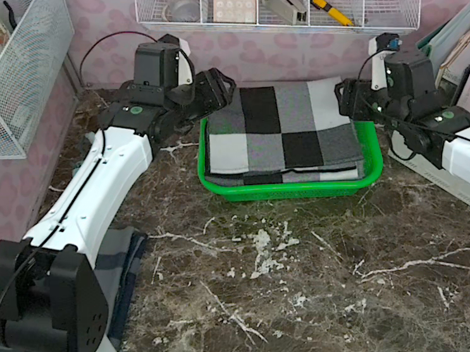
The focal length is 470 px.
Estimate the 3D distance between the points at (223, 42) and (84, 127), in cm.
40.0
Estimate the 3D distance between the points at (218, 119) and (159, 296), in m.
0.361
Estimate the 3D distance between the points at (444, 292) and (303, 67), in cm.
62.7
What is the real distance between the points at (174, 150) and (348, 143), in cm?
40.8
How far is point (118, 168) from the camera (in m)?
0.545
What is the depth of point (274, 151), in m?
0.979
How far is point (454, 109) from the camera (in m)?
0.660
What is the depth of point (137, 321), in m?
0.857
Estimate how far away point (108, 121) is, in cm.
59.9
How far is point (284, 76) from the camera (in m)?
1.264
